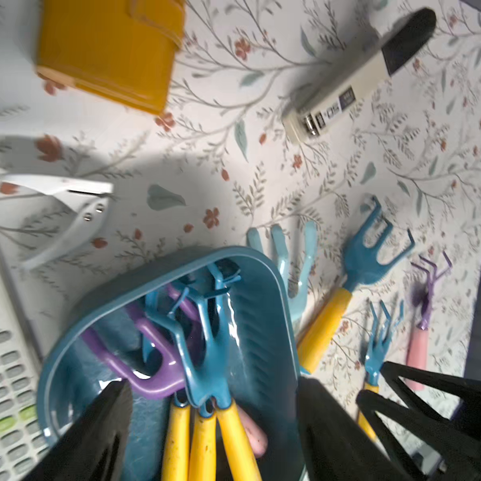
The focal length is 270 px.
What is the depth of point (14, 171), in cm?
16.2
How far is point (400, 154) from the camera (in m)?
0.341
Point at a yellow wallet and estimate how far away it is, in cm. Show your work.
Position in the image: (110, 44)
Edges: (39, 41), (173, 57)
Size in the image = sqrt((173 - 39)^2 + (57 - 41)^2) = 135 px
Real size: about 7.6 cm
Distance = focal length * real size / size in the image = 270 * 7.6 / 135 = 15.2 cm
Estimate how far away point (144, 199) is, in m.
0.201
